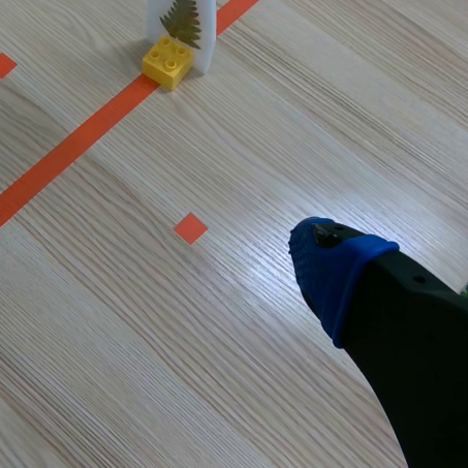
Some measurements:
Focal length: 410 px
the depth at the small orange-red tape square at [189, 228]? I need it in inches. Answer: Around 12.4 inches.
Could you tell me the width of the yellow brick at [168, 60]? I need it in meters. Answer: The yellow brick at [168, 60]: about 0.035 meters.
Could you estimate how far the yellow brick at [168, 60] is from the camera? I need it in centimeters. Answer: The yellow brick at [168, 60] sits about 33.5 centimeters away.
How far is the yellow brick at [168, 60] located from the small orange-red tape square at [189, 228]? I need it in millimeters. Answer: They're about 142 millimeters apart.
